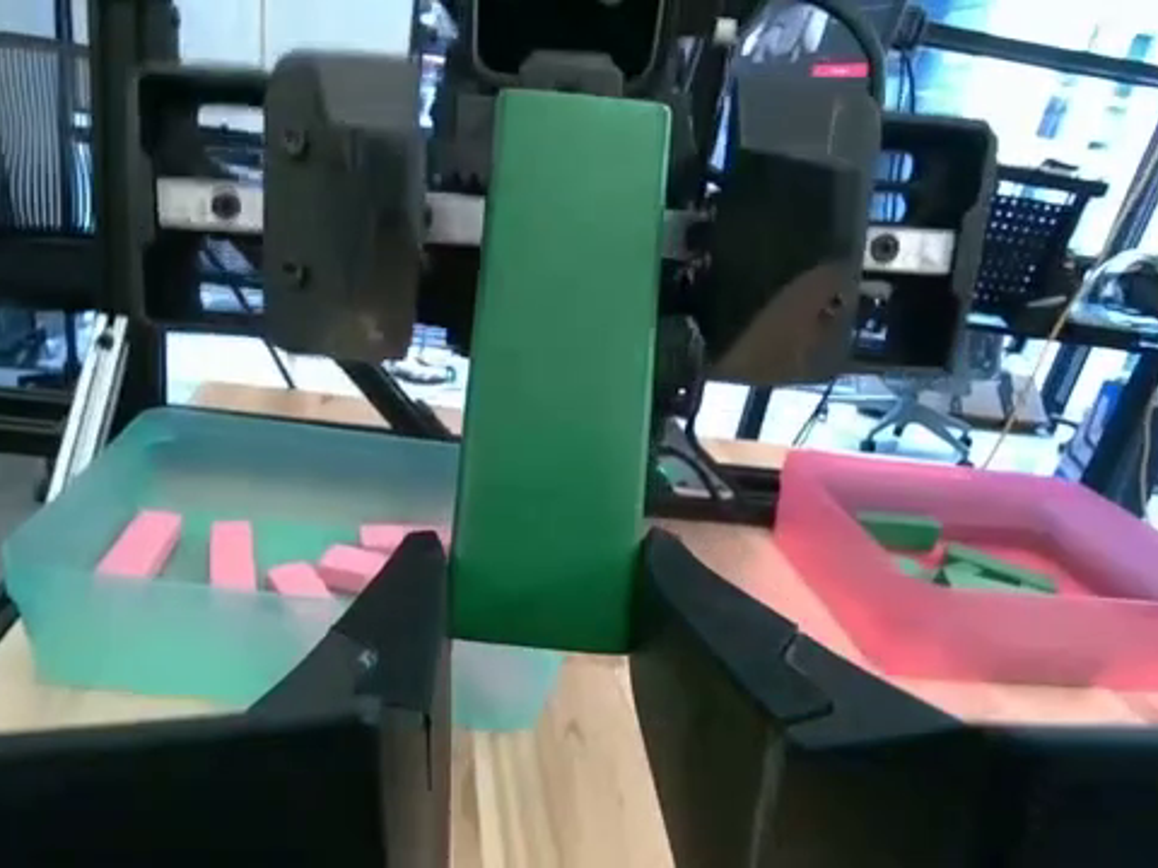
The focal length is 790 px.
Is the pink block at (138, 553) found to the left or right of the pink tray at (1142, 628) in this wrist-cam image?
Answer:
left
in this photo, which way does the pink tray at (1142, 628) have to slide to end up at the green block at (558, 401): right or left?
Answer:
left
Is the green block at (558, 401) down or up from the pink block at (138, 553) as it appears in the image?
Answer:
up
